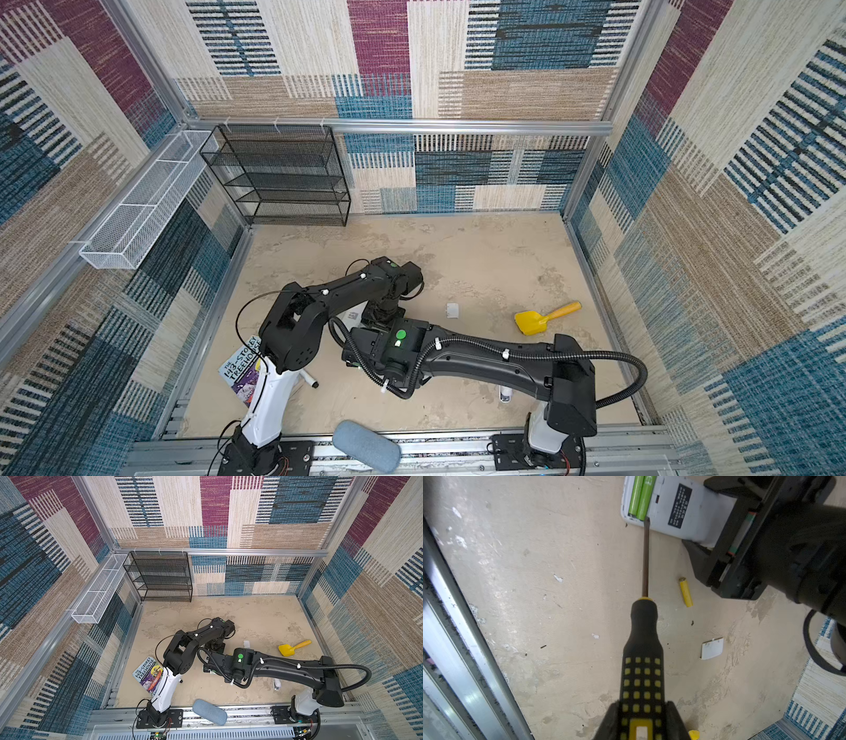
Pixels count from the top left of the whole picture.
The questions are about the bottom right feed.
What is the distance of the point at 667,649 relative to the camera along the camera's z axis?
286 millimetres

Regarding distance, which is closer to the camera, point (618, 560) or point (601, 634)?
point (618, 560)

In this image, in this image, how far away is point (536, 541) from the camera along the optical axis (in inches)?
6.90

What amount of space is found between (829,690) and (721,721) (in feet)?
1.206

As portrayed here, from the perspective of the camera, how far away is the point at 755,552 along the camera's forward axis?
0.443 feet

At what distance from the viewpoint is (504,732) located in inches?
9.27

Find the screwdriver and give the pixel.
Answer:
[644,666]

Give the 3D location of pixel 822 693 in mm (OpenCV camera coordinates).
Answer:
(587, 251, 525)

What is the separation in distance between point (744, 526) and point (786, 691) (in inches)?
25.44

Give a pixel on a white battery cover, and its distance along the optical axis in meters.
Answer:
(712, 647), 0.322 meters

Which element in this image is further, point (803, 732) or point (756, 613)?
point (803, 732)

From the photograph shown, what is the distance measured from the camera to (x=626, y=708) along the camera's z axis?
0.073 meters

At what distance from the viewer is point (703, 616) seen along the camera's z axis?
11.41 inches

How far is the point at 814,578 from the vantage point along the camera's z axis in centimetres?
10.4

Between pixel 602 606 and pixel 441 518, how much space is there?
0.489ft

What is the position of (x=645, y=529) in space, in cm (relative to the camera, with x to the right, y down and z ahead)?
(1.2, -7.6, 18.5)

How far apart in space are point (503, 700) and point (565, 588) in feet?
0.499

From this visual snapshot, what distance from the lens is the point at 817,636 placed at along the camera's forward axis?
20.18 inches
